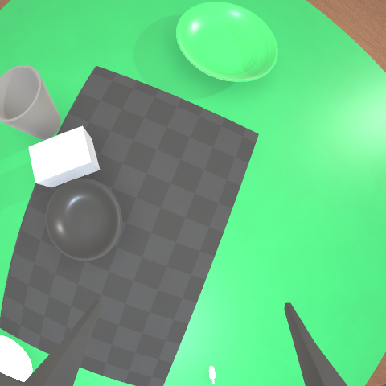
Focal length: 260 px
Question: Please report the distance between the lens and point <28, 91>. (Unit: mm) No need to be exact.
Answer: 268 millimeters or so.

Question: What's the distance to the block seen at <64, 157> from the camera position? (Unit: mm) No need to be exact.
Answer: Its depth is about 272 millimeters.

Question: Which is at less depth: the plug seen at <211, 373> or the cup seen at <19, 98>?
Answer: The cup, it seems.

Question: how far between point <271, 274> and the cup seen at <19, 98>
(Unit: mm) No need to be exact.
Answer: Roughly 430 millimeters.

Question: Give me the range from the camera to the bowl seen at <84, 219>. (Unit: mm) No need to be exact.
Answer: About 320 millimeters from the camera.

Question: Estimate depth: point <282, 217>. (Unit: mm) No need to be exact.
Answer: It's 370 millimeters away.

